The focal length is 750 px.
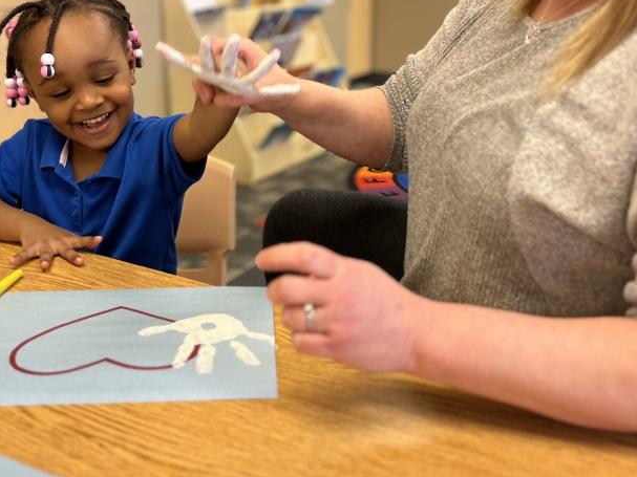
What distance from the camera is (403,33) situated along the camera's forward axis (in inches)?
231

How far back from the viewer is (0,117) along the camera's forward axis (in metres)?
2.98

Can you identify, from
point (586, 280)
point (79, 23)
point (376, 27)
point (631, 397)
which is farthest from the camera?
point (376, 27)

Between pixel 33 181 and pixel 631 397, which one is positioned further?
pixel 33 181

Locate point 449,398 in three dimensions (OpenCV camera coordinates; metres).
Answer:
(0.10, 0.13, 0.61)

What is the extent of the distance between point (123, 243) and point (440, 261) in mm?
577

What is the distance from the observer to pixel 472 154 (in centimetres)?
73

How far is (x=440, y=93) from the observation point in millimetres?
823

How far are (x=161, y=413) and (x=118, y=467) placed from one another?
7 cm

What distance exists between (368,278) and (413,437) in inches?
4.8

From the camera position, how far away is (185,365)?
66 cm

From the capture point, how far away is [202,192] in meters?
1.30

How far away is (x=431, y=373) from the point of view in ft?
1.90

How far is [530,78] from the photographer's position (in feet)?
2.33

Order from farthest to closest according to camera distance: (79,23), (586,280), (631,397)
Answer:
1. (79,23)
2. (586,280)
3. (631,397)

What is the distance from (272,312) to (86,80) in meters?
0.54

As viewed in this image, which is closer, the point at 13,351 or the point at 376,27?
the point at 13,351

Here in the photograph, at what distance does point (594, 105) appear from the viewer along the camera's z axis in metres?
0.61

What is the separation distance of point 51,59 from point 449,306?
2.34 ft

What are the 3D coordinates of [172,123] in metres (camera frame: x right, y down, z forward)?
(-0.23, -0.18, 1.15)

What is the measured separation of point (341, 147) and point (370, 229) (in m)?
0.20

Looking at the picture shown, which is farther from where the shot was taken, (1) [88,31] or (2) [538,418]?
(1) [88,31]

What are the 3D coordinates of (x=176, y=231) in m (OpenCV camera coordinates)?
(-0.25, -0.01, 1.30)
